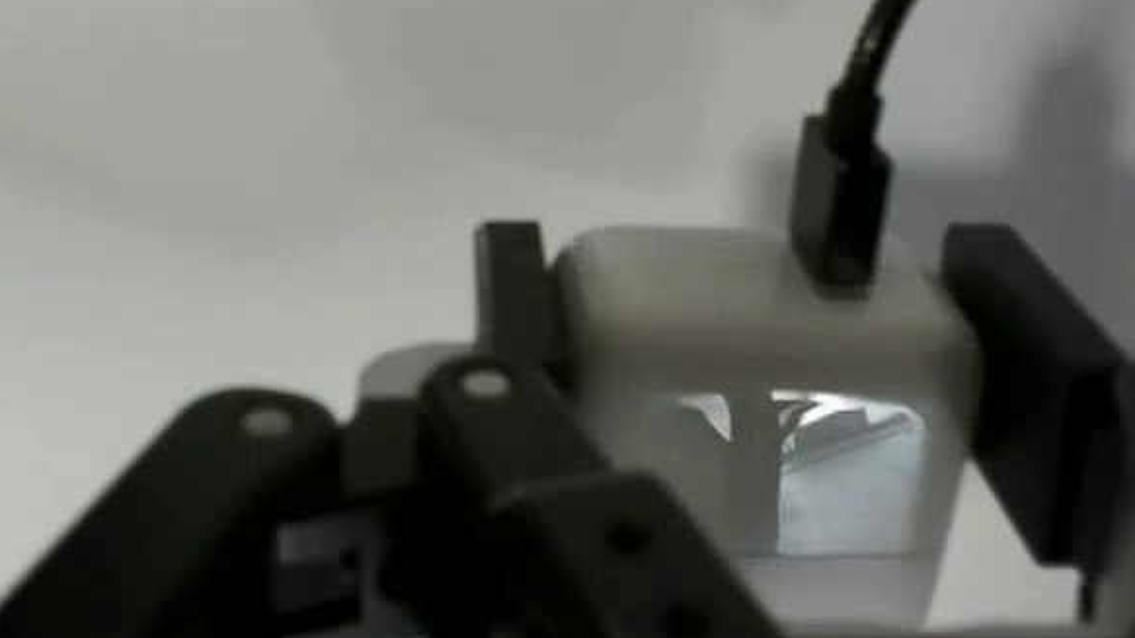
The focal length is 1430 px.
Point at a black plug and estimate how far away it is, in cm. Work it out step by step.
Position in the image: (847, 170)
Edge pixels: (828, 287), (852, 92)
Size in the image = sqrt((852 - 828)**2 + (287 - 92)**2) = 196 px
Real size ~ 2.2 cm
Depth = focal length * real size / size in the image = 1430 * 2.2 / 196 = 16.1 cm
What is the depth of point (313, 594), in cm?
11.6
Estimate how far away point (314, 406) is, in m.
0.120
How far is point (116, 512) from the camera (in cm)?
10.6
